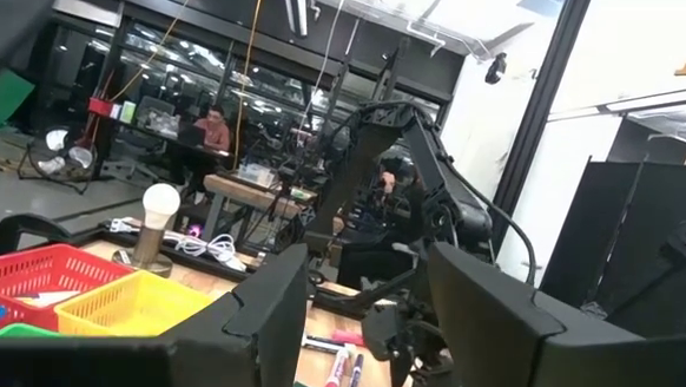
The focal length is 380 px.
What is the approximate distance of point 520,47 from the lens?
400.4 centimetres

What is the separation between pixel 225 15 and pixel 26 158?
2.403 metres

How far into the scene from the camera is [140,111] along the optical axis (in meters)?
3.927

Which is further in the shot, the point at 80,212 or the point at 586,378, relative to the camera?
the point at 80,212

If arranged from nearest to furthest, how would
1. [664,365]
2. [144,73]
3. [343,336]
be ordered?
[664,365], [343,336], [144,73]

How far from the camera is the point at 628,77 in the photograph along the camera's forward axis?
3388mm

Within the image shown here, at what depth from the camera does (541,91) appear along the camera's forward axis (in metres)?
0.737

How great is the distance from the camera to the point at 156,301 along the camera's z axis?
50.4cm

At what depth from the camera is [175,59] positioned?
159.15 inches

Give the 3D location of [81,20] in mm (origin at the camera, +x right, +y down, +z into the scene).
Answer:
(-2727, -1803, 3918)

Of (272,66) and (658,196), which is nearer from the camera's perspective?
(658,196)

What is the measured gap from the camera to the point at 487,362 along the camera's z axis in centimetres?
7.6

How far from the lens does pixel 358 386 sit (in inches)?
20.49

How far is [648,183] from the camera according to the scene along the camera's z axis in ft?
7.728

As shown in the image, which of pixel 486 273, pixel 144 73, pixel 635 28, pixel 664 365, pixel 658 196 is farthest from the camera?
pixel 144 73

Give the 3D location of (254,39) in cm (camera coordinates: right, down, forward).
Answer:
(-97.3, -167.7, 415.2)

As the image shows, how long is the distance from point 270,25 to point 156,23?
121.1 centimetres

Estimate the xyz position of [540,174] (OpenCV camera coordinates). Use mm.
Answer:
(1945, -191, 3784)

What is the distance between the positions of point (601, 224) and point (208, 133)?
134.30 inches

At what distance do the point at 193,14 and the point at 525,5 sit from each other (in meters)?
3.253

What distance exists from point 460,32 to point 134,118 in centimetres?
356.5

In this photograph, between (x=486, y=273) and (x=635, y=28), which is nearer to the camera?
(x=486, y=273)

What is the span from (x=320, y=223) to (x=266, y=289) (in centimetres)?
63.5
